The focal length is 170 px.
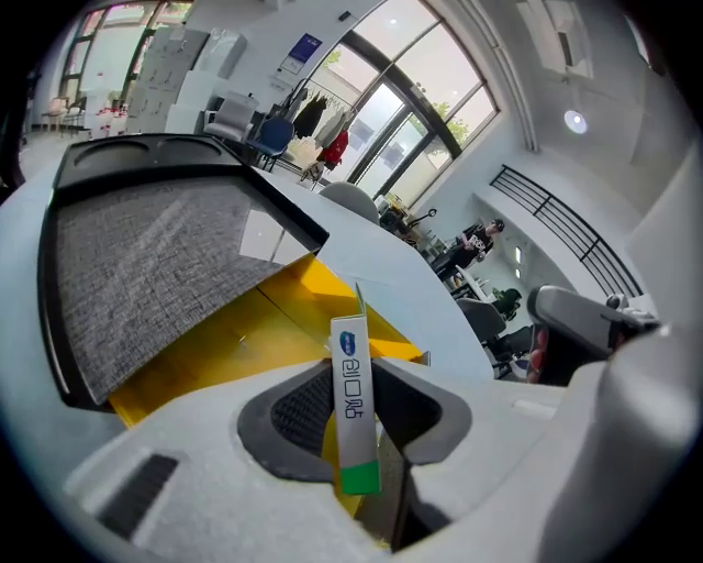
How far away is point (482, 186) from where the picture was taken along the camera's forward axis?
12.201ft

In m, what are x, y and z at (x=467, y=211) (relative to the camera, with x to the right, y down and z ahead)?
(3.577, -2.032, 4.321)

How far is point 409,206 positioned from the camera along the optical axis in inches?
165.52

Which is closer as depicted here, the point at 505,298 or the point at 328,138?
the point at 505,298

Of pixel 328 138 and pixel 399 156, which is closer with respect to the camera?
pixel 328 138

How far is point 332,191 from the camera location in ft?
1.701

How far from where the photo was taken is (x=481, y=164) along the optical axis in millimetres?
3210

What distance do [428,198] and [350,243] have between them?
4345 millimetres

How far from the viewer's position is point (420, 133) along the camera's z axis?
109.97 inches

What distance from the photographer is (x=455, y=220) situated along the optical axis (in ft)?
14.696

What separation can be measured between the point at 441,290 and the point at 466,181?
477.6cm

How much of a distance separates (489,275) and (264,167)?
736.3cm

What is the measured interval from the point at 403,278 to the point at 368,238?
0.177 m

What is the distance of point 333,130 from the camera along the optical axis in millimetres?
2050

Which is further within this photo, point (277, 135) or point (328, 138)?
point (328, 138)

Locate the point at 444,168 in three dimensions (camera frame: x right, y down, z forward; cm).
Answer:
(241.7, -282.8, 353.6)

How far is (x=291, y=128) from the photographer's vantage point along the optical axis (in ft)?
5.444

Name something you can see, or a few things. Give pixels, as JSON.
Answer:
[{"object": "yellow box", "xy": [247, 329]}, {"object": "bandage box", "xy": [353, 401]}]
